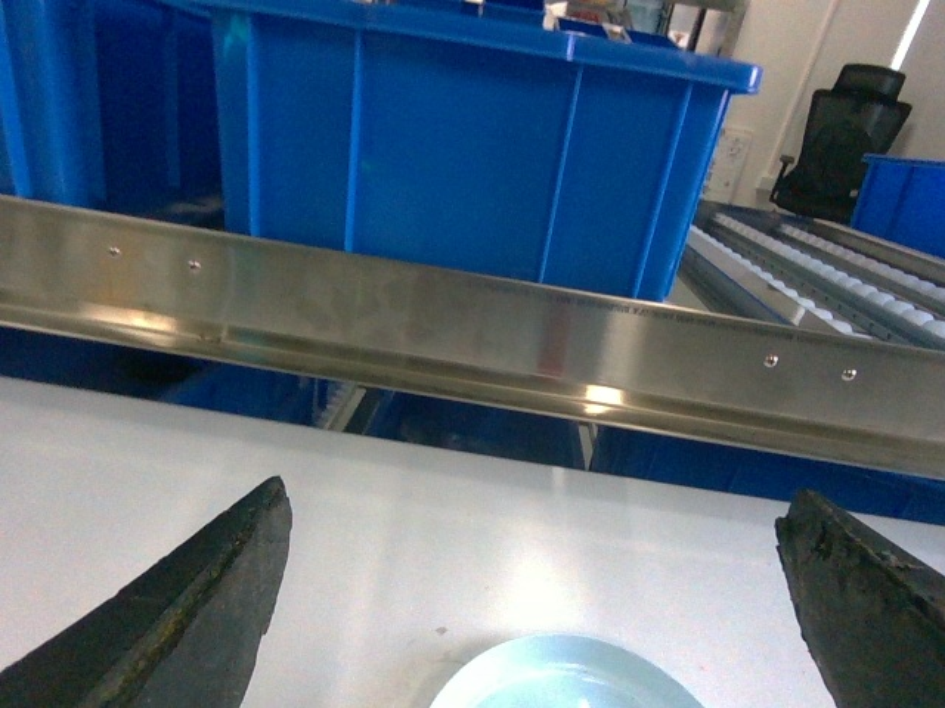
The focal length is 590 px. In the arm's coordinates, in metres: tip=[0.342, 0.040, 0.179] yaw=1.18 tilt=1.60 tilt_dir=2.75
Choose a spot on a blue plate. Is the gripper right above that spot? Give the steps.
Blue plate: pixel (554, 677)
Where the gripper would land: below the picture
Gap right in the picture: about 0.067 m
Gap up in the picture: about 0.140 m
Picture right, in the arm's axes = (cos(yaw), sin(yaw)) = (cos(1.18), sin(1.18)) = (0.381, 0.925)
Picture up, in the arm's axes = (-sin(yaw), cos(yaw)) = (-0.925, 0.381)
Move = gap right * picture right + gap up * picture up = 0.067 * (0.381, 0.925) + 0.140 * (-0.925, 0.381) = (-0.104, 0.115) m
Goal = tip + move = (0.342, 0.040) + (-0.104, 0.115) = (0.238, 0.155) m
Distance to move = sqrt((-0.104)^2 + 0.115^2) = 0.155 m
Lined up (within 0.02 m)? 0.155 >= 0.02, so no
